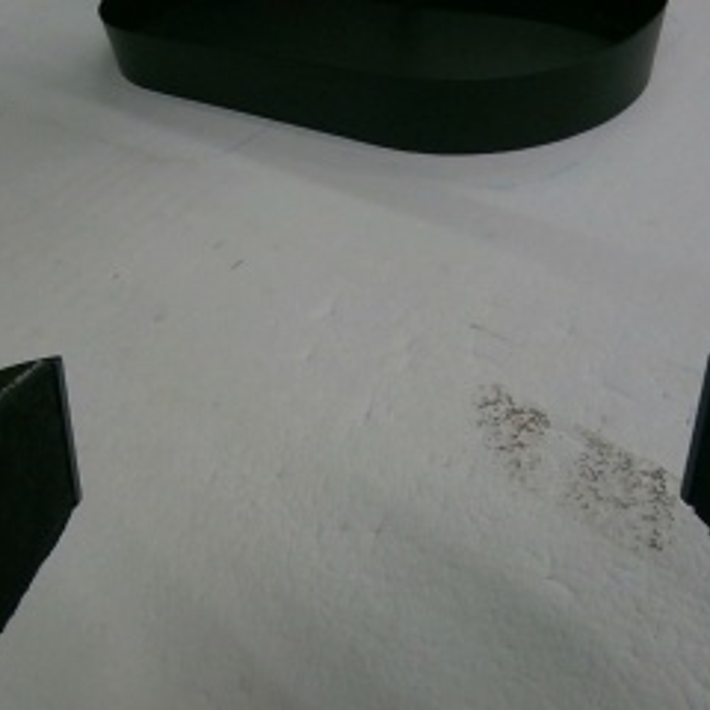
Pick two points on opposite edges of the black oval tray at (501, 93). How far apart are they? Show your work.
Actual size ≈ 24.5 cm
Opposite edges: (128, 76), (646, 76)
Size in the image = 646 - 128 = 518 px
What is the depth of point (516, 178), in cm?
23.3
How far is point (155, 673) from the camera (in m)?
0.13
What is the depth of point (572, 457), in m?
0.15
